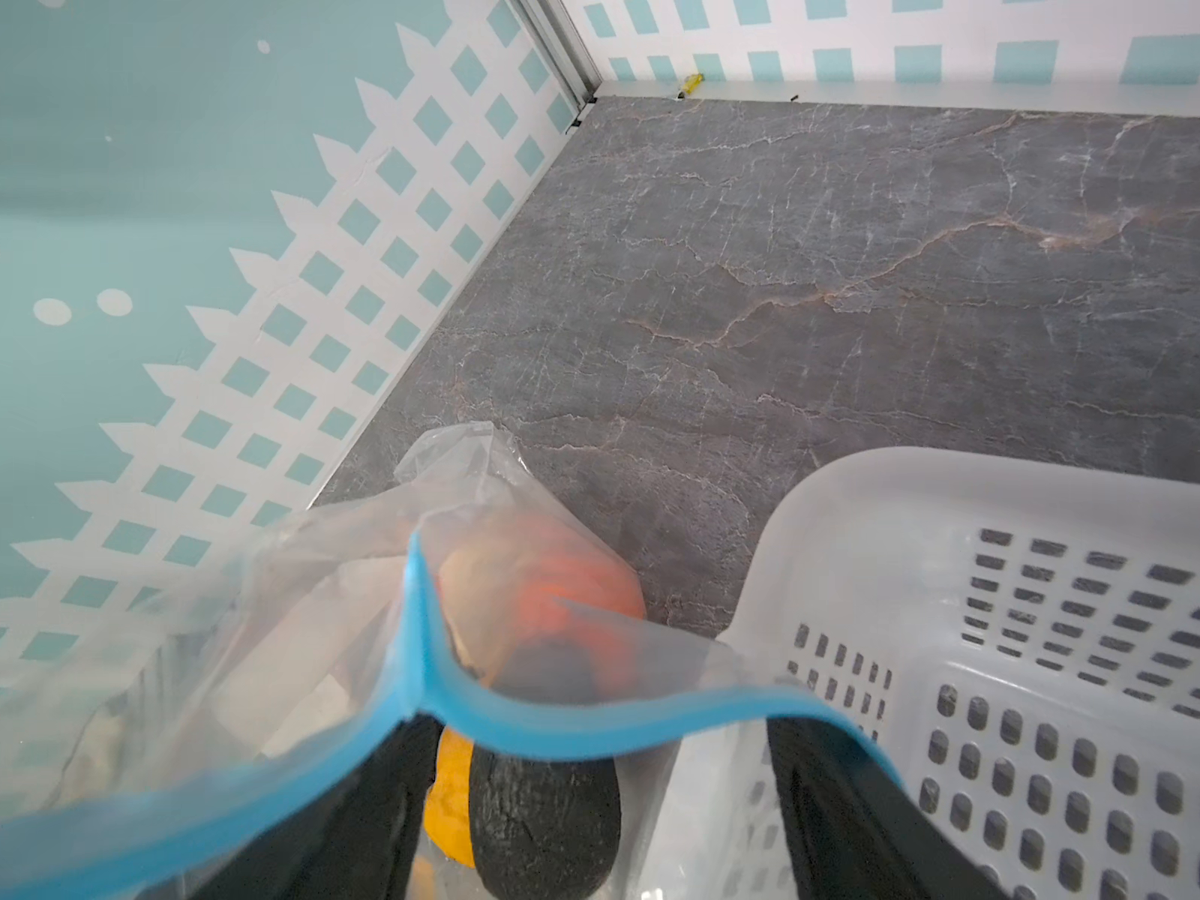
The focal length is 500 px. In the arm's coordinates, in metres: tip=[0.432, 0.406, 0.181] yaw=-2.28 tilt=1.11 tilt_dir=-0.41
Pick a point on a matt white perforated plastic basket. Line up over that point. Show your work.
Matt white perforated plastic basket: pixel (1062, 530)
Going straight down, the gripper lands at: (704, 732)
Offset right in the picture: about 0.093 m
Offset up in the picture: about 0.036 m
Picture right, in the arm's axes = (cos(yaw), sin(yaw)) = (cos(-2.28), sin(-2.28)) = (-0.651, -0.759)
Picture up, in the arm's axes = (-sin(yaw), cos(yaw)) = (0.759, -0.651)
Move = offset right * picture right + offset up * picture up = 0.093 * (-0.651, -0.759) + 0.036 * (0.759, -0.651) = (-0.033, -0.094) m
Goal = tip + move = (0.432, 0.406) + (-0.033, -0.094) = (0.399, 0.312) m
Distance to move = sqrt((-0.033)^2 + (-0.094)^2) = 0.100 m
Lined up before the move (within 0.02 m)? 0.100 >= 0.02, so no
